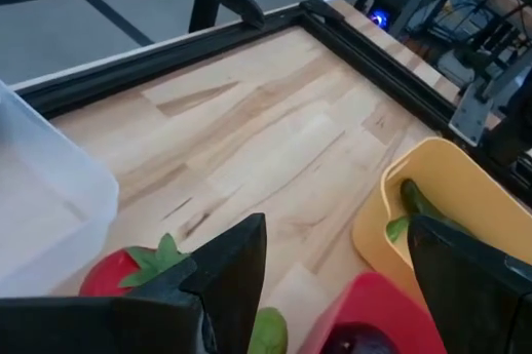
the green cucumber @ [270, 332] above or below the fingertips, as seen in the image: Below.
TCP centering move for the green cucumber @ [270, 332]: Left by 3.4 centimeters and down by 11.2 centimeters.
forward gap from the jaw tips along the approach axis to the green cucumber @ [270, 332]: 6.6 centimeters.
